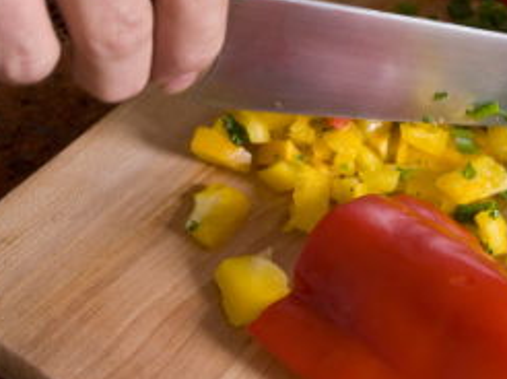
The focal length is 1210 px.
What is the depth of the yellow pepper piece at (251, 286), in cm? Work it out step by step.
Edge pixels: (226, 317), (284, 272)
Real size ≈ 2.1 cm
Size in the image = √((284 - 226)² + (317 - 272)²) = 73 px
Depth = focal length · real size / size in the image = 1210 · 2.1 / 73 = 34.8 cm
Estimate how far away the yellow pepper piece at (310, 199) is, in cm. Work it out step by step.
Edge pixels: (318, 168), (303, 232)
Real size ≈ 2.0 cm
Size in the image = √((318 - 303)² + (232 - 168)²) = 66 px
Depth = focal length · real size / size in the image = 1210 · 2.0 / 66 = 36.7 cm
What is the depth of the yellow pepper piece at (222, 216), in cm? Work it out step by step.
Edge pixels: (236, 188), (198, 242)
Real size ≈ 2.0 cm
Size in the image = √((236 - 198)² + (242 - 188)²) = 66 px
Depth = focal length · real size / size in the image = 1210 · 2.0 / 66 = 36.7 cm
